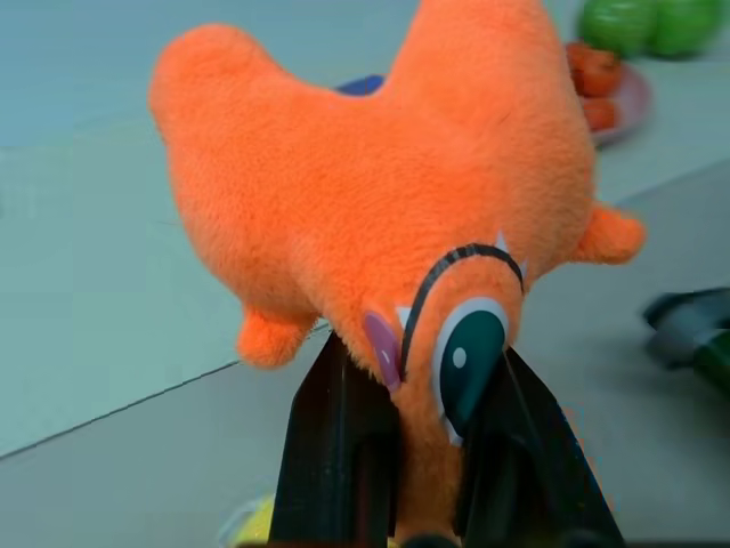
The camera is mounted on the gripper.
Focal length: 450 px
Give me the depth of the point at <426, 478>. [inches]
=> 2.7 inches
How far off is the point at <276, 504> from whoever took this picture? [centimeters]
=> 5.6 centimeters
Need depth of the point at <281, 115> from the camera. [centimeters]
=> 8.5 centimeters
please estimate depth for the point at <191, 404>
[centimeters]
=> 25.8 centimeters
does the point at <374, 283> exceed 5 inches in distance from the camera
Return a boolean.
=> False
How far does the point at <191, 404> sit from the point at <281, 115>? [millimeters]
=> 219 millimeters
